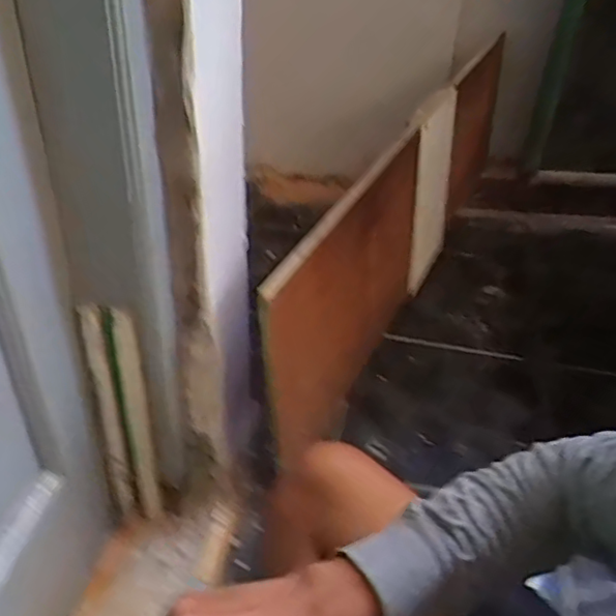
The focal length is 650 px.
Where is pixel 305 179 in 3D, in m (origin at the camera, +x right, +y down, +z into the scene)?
(-0.005, -0.306, 1.537)

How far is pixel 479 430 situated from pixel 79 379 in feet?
1.88

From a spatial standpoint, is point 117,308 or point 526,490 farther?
point 117,308

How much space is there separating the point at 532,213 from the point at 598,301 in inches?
16.94

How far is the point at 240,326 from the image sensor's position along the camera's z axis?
886 mm

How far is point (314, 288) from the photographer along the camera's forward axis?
78.4 cm

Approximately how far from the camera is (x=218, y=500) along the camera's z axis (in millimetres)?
818

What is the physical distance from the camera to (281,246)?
130.4cm

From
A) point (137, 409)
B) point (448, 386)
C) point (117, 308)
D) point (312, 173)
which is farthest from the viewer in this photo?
point (312, 173)

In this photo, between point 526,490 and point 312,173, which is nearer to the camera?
point 526,490

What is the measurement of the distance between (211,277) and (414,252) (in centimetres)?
41.7

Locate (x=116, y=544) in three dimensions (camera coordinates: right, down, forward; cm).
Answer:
(-22.3, 27.5, 75.2)

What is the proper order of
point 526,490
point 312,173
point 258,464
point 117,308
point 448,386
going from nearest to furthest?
1. point 526,490
2. point 117,308
3. point 258,464
4. point 448,386
5. point 312,173

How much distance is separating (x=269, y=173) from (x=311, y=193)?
11.2 centimetres

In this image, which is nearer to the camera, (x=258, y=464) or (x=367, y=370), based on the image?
(x=258, y=464)

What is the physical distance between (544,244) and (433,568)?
99.9 centimetres

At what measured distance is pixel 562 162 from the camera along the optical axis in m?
1.80

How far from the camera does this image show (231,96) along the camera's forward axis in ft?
2.22

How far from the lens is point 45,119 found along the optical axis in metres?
0.50

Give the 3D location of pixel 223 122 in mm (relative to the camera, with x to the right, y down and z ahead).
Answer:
(-92, -201, 701)

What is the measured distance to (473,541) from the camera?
0.42 meters

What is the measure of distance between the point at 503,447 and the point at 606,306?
1.052ft

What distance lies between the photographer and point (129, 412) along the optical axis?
0.68 meters
